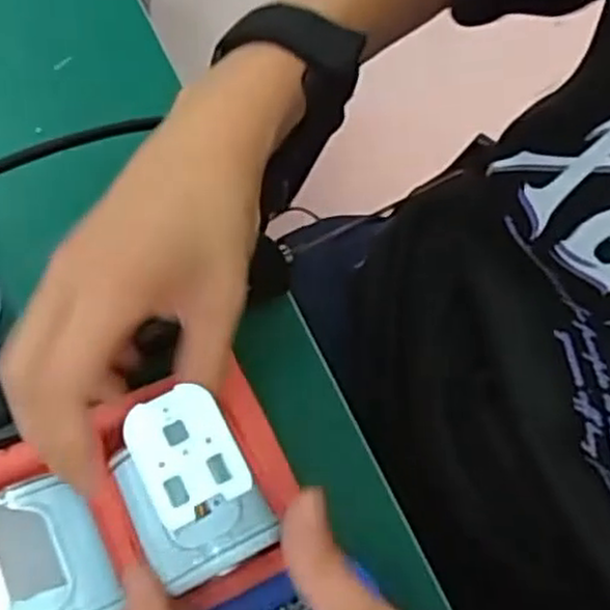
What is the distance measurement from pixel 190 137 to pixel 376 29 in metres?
0.12

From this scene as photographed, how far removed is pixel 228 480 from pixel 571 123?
0.19m

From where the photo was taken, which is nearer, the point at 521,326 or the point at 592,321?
the point at 592,321

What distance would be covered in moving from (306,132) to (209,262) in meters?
0.09

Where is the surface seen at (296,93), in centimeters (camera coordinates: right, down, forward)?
(-0.4, -8.5, 29.4)

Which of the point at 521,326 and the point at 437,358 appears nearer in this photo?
the point at 521,326

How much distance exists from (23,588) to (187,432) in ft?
0.36

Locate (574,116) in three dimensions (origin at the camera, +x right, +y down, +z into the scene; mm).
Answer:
(100, -73, 295)

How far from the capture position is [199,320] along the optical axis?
277 millimetres

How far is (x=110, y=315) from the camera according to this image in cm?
25.2

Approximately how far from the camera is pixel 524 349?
15.53 inches

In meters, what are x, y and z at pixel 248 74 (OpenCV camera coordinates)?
(-0.023, -0.091, 0.287)

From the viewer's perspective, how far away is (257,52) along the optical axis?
0.954 feet

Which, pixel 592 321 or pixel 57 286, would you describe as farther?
pixel 592 321

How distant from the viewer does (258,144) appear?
28.4cm

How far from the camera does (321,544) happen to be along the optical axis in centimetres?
27.2

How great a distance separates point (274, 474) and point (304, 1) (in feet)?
0.67

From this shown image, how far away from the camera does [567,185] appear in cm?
31.3

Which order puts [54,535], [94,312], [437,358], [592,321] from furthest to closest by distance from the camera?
[437,358] → [592,321] → [54,535] → [94,312]

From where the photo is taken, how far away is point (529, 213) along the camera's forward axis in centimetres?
34.0

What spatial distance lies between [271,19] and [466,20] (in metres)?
0.11

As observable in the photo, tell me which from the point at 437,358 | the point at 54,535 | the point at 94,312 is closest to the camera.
the point at 94,312

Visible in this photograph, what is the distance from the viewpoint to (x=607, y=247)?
311 millimetres
